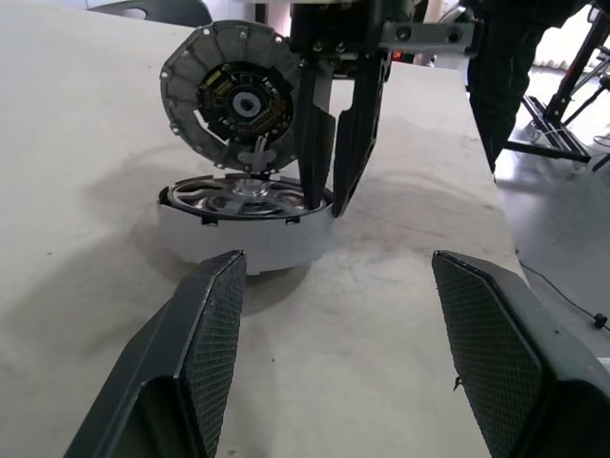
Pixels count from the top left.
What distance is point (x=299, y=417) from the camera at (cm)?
It's about 15.7 cm away.

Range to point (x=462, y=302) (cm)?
It's roughly 8.6 cm from the lens.

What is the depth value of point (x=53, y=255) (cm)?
The camera is 21.0 cm from point (x=53, y=255).

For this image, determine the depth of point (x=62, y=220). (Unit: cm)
Roughly 23.2 cm.

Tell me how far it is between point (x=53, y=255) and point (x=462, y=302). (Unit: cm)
I get 21.6 cm.

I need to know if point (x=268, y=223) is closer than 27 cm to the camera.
yes

